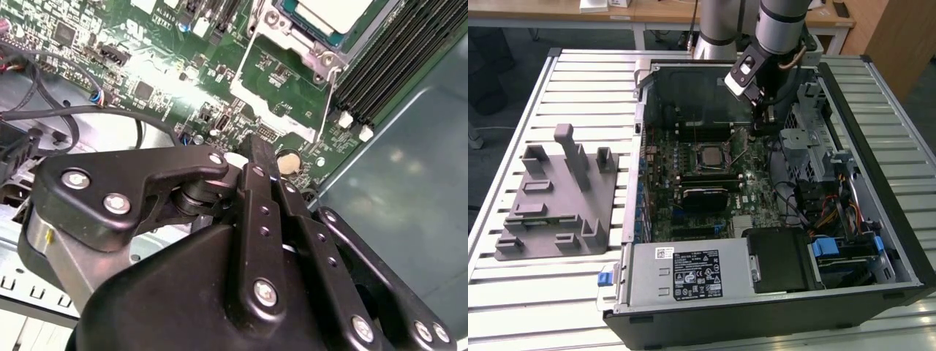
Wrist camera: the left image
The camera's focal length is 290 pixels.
What is the distance between the coin battery @ x=289, y=162 and the point at x=417, y=259, measured point to point in centimeters? Format: JSON
Answer:
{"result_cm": 11.1}
Which of these is closer to the viewer: the point at x=365, y=167 or the point at x=417, y=259? Format: JSON
Answer:
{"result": "point at x=417, y=259"}
Compared with the coin battery @ x=289, y=162, is the point at x=32, y=257 closer to the camera? Format: JSON
Answer:
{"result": true}
What's the range from the camera to the point at x=74, y=172 in centimeters? Format: JSON
Answer:
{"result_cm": 7.2}
